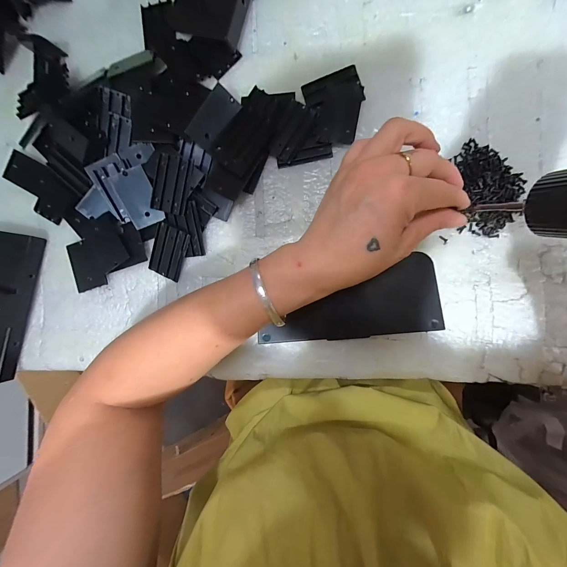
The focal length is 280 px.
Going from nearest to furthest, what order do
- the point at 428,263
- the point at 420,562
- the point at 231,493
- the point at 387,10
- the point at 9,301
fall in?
the point at 420,562 → the point at 231,493 → the point at 428,263 → the point at 387,10 → the point at 9,301

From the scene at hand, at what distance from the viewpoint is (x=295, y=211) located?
10.96 inches

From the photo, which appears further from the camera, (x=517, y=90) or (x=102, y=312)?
(x=102, y=312)

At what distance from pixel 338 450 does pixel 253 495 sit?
2.92 inches

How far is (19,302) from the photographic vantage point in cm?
30.7

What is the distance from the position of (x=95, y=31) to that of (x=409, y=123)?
1.179ft

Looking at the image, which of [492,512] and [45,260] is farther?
[45,260]

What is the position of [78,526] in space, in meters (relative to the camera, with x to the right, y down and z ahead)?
(-0.116, 0.138, 0.157)

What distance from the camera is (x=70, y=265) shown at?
12.19 inches

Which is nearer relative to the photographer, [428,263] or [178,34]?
[428,263]

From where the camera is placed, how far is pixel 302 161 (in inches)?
10.82

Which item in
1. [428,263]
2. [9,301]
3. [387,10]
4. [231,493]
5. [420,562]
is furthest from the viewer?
[9,301]

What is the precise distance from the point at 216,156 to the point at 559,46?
31.9cm

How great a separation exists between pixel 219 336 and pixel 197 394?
0.941 m

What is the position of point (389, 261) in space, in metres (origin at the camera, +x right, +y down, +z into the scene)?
(0.071, -0.014, 0.185)

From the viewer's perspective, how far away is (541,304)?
0.802 feet

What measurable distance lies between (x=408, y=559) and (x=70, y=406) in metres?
0.230

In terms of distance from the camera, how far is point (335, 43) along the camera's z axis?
272 millimetres

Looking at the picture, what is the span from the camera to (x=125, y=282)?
30.6 cm

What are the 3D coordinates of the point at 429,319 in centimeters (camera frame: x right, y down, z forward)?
(12.9, 3.2, 24.4)

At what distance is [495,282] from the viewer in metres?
0.252

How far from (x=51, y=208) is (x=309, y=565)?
0.392 metres

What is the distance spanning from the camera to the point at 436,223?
19.4cm
